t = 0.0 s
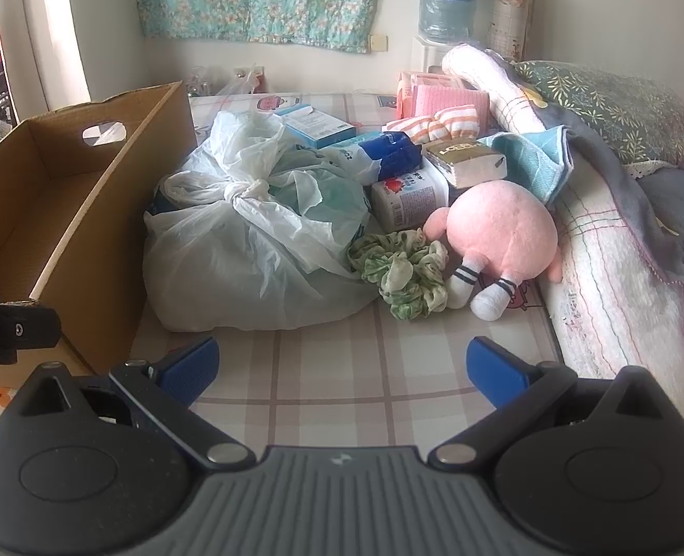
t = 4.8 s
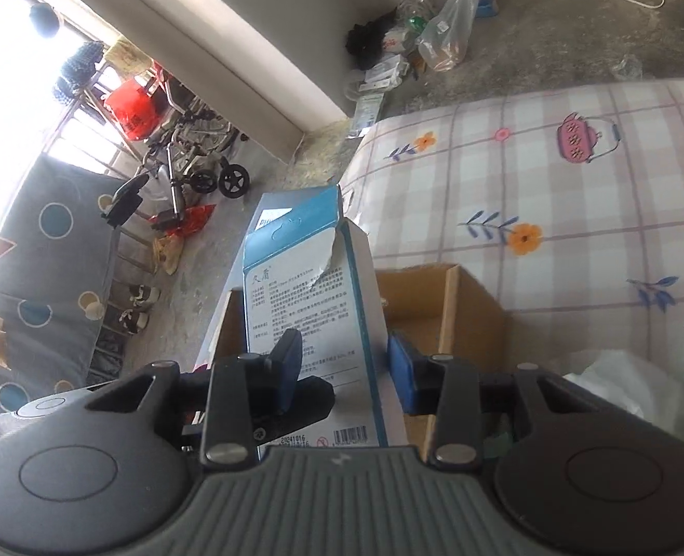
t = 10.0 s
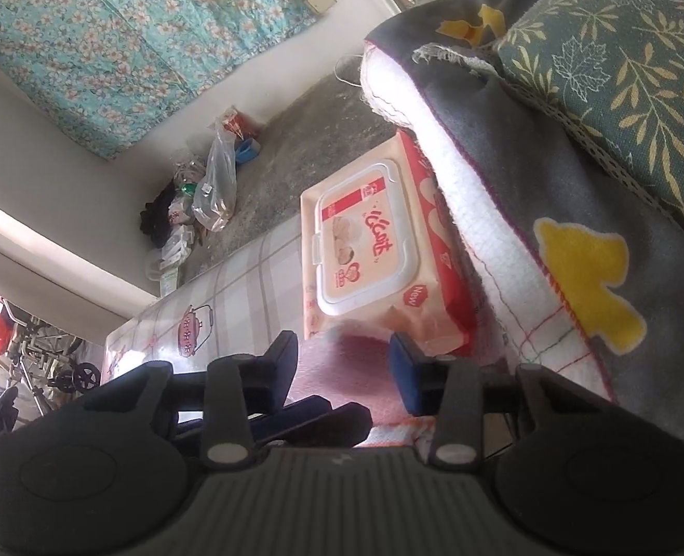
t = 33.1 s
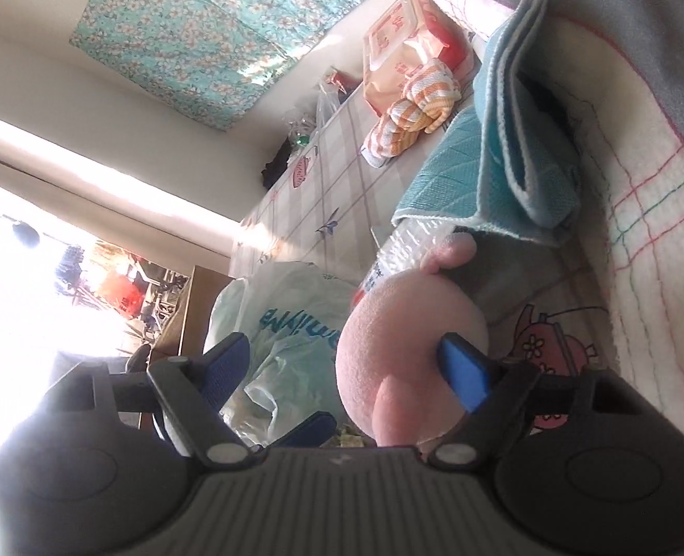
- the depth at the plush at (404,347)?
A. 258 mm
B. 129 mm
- B
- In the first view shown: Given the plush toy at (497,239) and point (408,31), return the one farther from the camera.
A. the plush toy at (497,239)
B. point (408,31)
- B
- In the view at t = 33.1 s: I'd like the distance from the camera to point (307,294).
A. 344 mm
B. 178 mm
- A
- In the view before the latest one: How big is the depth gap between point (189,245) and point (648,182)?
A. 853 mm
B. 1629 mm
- B
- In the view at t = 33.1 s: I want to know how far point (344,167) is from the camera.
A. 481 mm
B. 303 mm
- A
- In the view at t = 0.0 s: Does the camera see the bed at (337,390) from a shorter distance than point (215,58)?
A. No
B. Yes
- B
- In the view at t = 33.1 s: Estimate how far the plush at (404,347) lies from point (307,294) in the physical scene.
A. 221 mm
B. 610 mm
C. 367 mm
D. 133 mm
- A
